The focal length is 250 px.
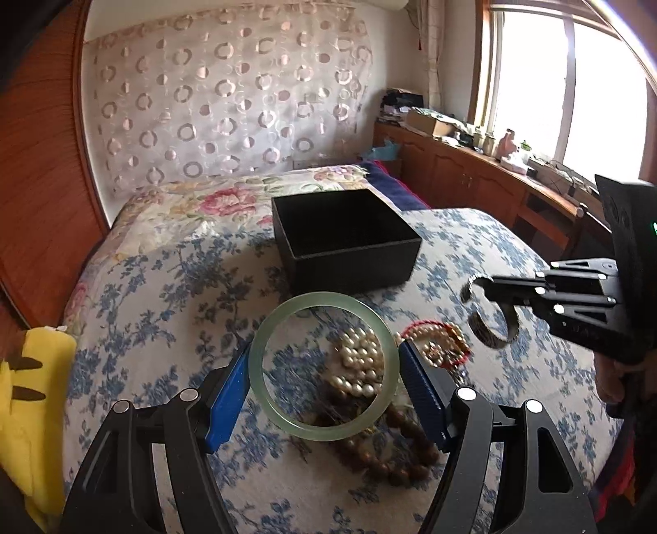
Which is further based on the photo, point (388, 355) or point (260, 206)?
point (260, 206)

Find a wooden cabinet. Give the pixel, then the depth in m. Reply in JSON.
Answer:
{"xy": [472, 173], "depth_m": 1.240}

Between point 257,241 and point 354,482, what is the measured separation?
28.1 centimetres

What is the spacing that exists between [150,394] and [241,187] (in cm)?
117.5

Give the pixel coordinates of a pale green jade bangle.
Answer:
(263, 382)

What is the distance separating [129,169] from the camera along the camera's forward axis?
1.406 meters

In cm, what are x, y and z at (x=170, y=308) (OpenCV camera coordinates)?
(-16.3, 3.0, 22.3)

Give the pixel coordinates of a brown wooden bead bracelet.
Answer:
(403,452)

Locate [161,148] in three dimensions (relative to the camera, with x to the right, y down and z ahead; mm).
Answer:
(-1284, -1010, 1447)

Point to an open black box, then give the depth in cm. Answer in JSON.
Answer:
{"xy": [345, 238], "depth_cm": 31.0}

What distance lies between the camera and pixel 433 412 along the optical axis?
72 millimetres

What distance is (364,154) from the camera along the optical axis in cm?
185.1

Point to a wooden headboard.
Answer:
(45, 173)

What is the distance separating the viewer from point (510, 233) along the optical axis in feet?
1.272

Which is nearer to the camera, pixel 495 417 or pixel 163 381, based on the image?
pixel 495 417

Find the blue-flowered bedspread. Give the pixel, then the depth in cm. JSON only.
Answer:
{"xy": [156, 288], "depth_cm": 24.3}

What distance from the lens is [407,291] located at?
25.9cm

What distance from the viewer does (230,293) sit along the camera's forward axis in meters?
0.244

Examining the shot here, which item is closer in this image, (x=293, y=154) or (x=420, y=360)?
(x=420, y=360)

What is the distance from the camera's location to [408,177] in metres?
1.793

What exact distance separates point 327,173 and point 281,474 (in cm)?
139.2

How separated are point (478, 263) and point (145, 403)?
1.338 feet

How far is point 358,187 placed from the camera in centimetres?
122.5
